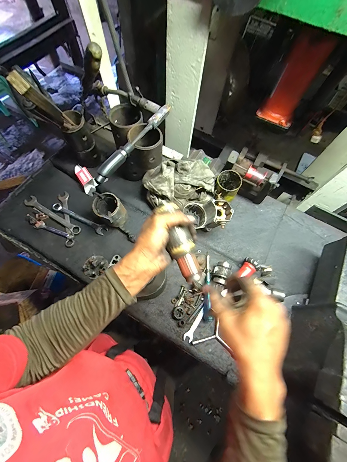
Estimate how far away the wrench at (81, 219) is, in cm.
65.6
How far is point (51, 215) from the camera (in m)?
0.645
